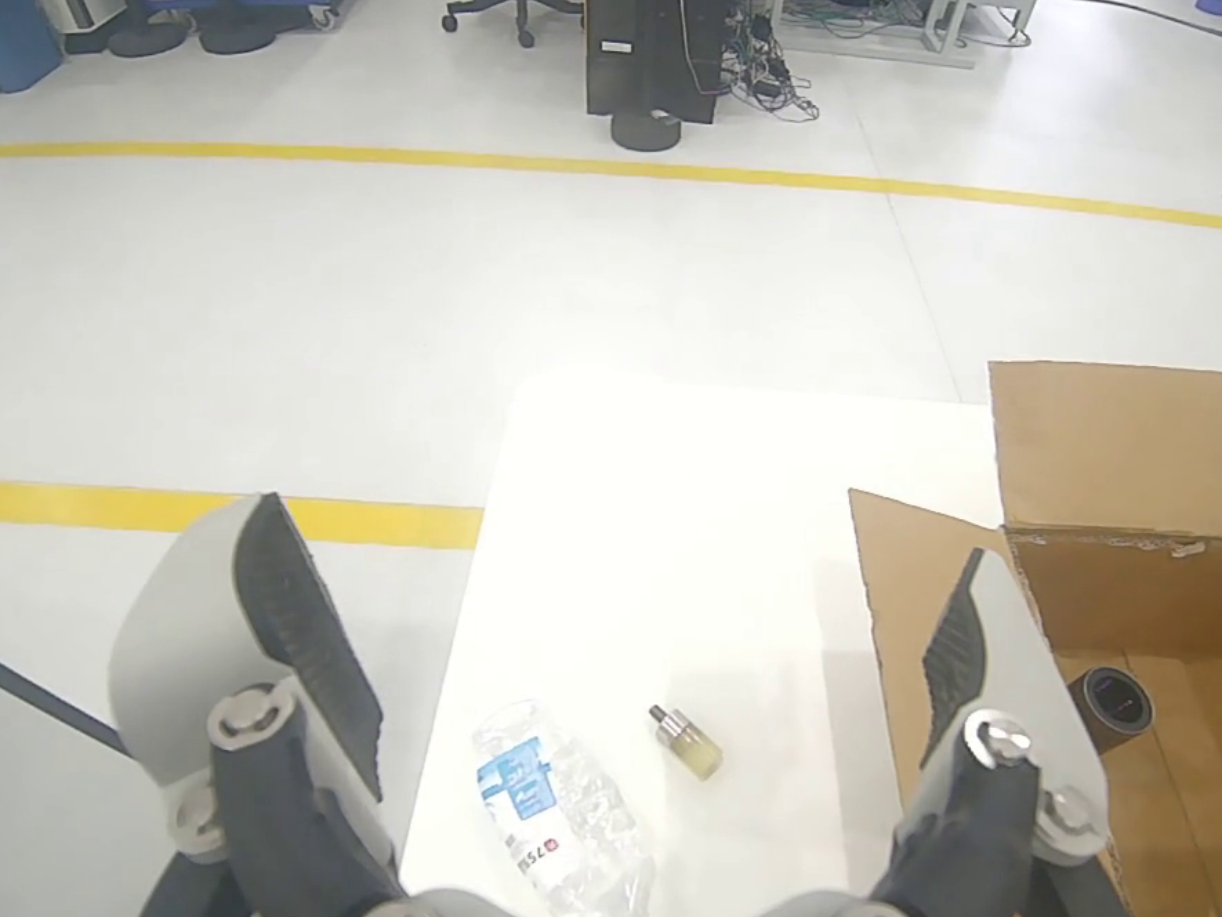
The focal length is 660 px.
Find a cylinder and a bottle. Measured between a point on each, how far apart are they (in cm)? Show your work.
Cylinder: pixel (1110, 703), depth ~ 46.5 cm
Bottle: pixel (558, 823), depth ~ 41.0 cm
Gap in the image plane ~ 39.5 cm
Depth gap = 46.5 - 41.0 = 5.5 cm
Total distance = sqrt(gap in the image plane**2 + depth gap**2) = sqrt(39.5**2 + 5.5**2) = 39.9 cm
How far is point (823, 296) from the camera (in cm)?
184.9
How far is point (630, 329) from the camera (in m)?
1.72
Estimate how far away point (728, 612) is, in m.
0.56
